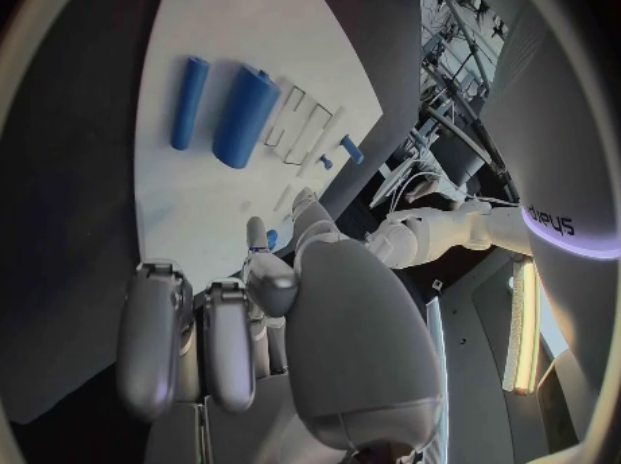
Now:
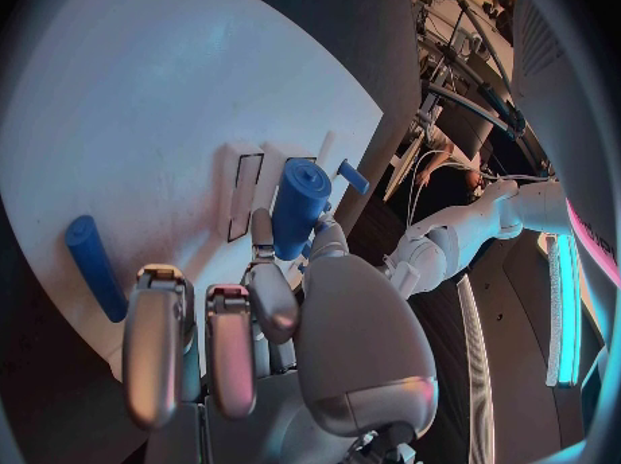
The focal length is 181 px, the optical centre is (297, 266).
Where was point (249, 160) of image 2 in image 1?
[296, 92]
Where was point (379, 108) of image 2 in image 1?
[380, 107]
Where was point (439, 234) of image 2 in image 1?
[414, 223]
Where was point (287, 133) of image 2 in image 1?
[317, 91]
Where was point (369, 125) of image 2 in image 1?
[370, 118]
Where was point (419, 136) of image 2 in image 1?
[412, 156]
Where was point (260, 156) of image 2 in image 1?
[303, 93]
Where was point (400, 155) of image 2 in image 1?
[391, 168]
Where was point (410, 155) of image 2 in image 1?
[400, 171]
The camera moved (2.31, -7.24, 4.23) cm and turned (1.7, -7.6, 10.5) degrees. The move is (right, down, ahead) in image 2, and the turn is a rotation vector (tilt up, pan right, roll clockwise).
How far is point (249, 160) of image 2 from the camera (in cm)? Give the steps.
In image 1: (296, 92)
Lens distortion: too large to triangulate
Depth by eye ≈ 9.8 cm
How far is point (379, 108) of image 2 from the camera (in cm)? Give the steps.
In image 1: (380, 107)
Lens distortion: too large to triangulate
Depth by eye ≈ 22.4 cm
